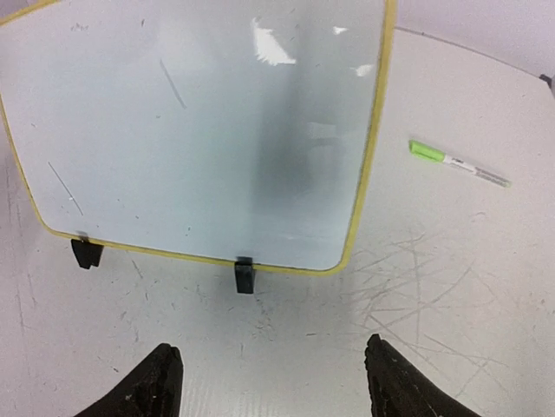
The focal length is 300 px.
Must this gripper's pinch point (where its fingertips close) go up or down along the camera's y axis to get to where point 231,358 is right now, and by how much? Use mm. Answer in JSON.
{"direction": "down", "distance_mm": 76}

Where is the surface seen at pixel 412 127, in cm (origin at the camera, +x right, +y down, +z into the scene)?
(16.7, -9.7, 31.9)

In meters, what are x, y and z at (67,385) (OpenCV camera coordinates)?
(-0.206, 0.177, 0.215)

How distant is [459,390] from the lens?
210 millimetres

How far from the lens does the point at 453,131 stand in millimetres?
318

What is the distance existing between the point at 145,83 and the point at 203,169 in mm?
67

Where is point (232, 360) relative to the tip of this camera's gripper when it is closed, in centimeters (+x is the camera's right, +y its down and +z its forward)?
(-3.5, 7.7, 13.7)

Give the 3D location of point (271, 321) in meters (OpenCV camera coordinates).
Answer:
(0.000, 0.096, 0.244)

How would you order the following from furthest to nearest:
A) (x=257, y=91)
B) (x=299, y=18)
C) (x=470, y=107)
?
(x=470, y=107) → (x=257, y=91) → (x=299, y=18)

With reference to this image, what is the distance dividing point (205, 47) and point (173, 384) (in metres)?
0.158

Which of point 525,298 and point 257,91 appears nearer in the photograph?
point 257,91

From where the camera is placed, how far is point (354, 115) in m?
0.159

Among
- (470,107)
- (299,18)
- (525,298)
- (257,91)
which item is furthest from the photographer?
(470,107)

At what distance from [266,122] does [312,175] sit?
4.4 cm

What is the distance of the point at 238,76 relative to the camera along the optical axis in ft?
0.502

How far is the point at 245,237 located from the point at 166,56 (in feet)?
0.447

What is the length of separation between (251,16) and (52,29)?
139 millimetres

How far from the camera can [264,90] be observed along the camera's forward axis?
6.14 inches

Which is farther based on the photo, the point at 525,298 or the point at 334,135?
the point at 525,298

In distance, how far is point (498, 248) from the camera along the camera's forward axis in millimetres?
260

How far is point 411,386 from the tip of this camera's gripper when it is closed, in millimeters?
46

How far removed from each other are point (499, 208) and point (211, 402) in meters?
0.364

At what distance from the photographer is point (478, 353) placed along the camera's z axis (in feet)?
0.727

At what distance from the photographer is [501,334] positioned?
0.226 metres

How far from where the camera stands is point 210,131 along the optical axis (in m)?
0.174

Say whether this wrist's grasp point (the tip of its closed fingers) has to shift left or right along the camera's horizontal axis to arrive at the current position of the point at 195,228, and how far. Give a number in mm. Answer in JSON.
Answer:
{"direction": "left", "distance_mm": 60}

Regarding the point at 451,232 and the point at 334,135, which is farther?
the point at 451,232
